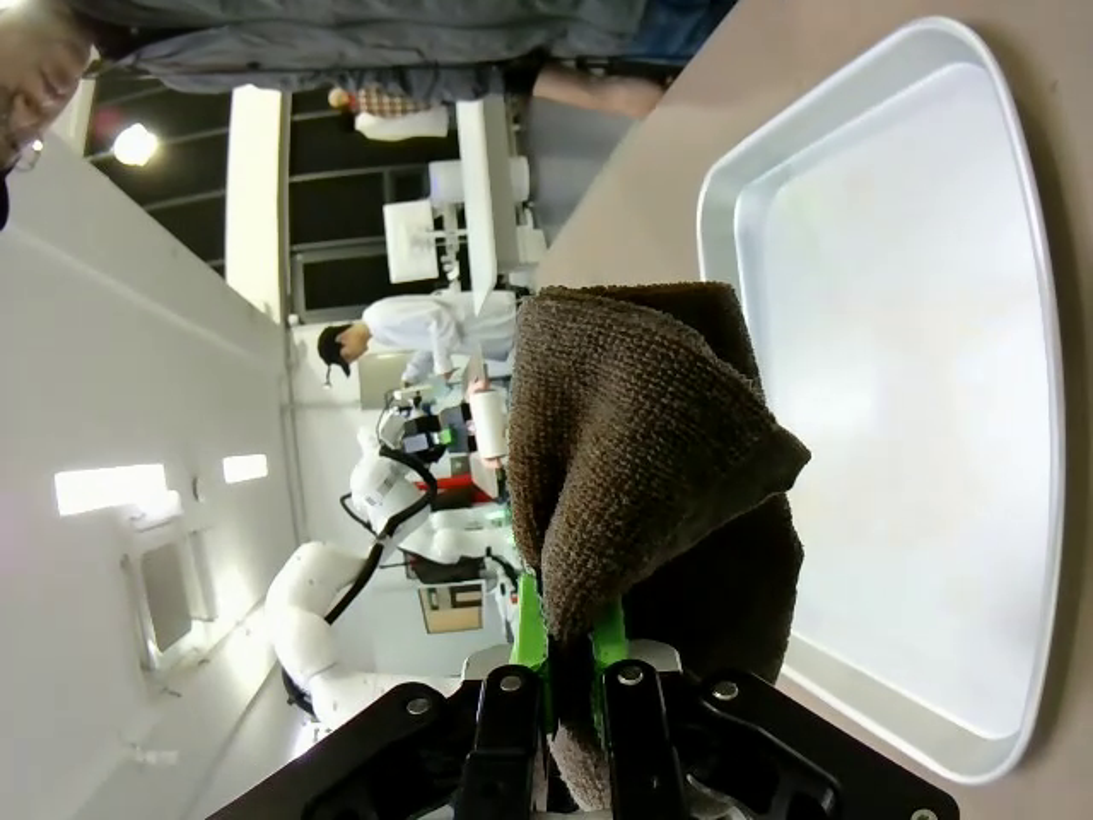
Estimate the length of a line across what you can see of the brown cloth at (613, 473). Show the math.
True size: about 6.5 cm
Edges: (509, 466), (791, 485)
Size in the image = sqrt((791 - 509)^2 + (485 - 466)^2) = 283 px
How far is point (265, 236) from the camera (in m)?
5.733
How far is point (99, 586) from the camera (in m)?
2.110
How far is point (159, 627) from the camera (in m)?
2.576
